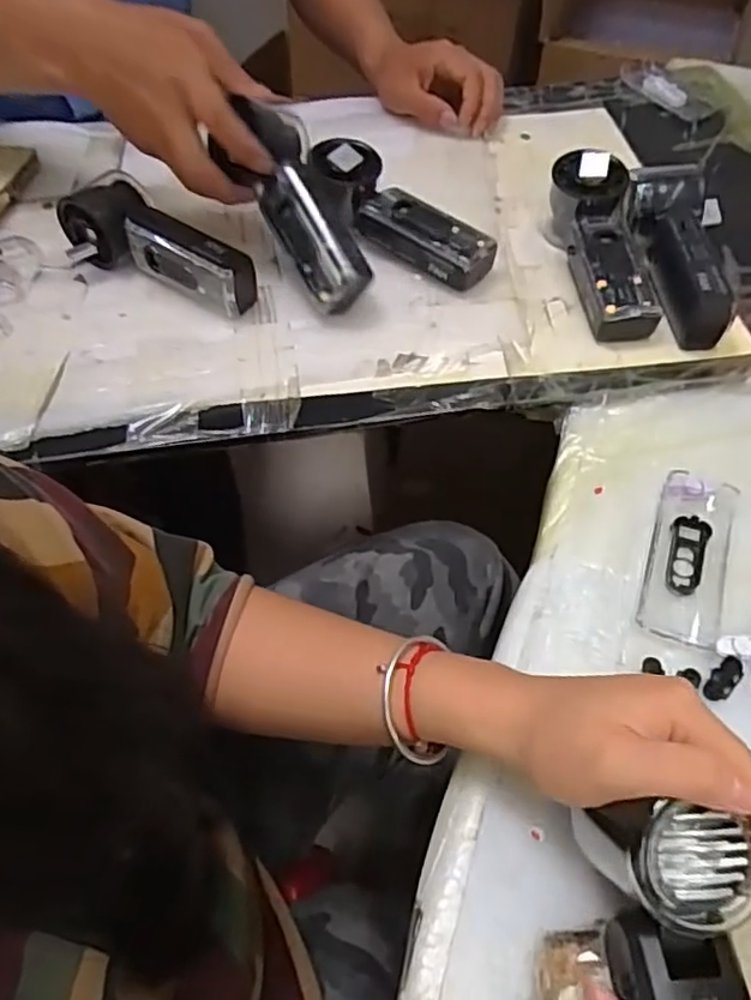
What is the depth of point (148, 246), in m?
0.500
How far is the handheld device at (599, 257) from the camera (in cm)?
52.5
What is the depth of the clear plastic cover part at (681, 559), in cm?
40.7
